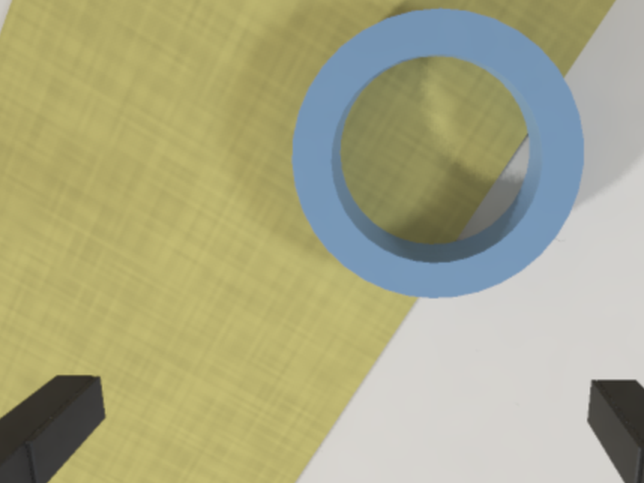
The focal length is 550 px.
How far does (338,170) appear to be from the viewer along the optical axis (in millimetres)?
216

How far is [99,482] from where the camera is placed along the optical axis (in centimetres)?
29.3

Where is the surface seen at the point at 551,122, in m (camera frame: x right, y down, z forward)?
(0.080, -0.042, 0.182)

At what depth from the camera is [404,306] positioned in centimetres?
23.8

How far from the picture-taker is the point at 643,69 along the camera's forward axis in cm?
19.5

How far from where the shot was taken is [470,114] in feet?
0.69

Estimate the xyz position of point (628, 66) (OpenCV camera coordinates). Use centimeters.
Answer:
(11.7, -6.7, 19.6)

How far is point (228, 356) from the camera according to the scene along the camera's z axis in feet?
0.85

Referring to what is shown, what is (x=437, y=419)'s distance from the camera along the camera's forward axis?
25.4 centimetres

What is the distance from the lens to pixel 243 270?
24.5cm

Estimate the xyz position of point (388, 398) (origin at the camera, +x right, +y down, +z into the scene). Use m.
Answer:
(0.031, 0.073, 0.255)

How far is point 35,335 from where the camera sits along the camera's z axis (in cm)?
27.3
